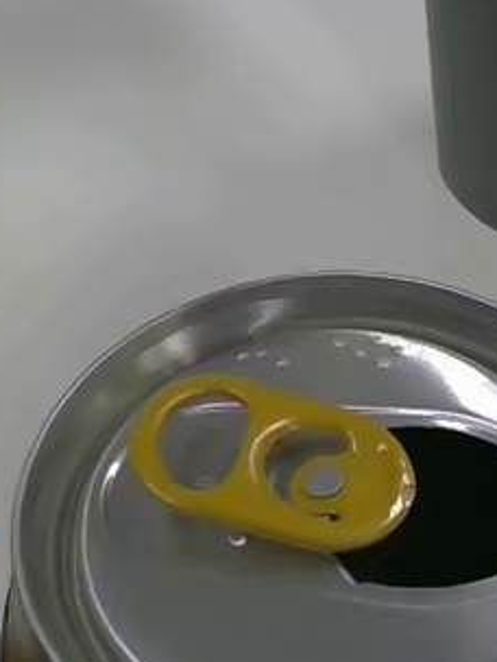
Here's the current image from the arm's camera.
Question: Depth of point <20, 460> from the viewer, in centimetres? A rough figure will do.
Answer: Relative to the camera, point <20, 460> sits at a depth of 25 centimetres.

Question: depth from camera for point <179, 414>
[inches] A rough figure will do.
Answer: From the lens, point <179, 414> is about 3 inches away.

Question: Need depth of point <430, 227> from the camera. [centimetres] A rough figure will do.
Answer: From where the picture was taken, point <430, 227> is about 32 centimetres away.

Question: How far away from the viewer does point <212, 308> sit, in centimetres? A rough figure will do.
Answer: From the lens, point <212, 308> is about 10 centimetres away.

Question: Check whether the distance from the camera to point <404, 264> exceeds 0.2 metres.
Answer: yes

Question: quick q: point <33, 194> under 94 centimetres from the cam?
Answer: yes

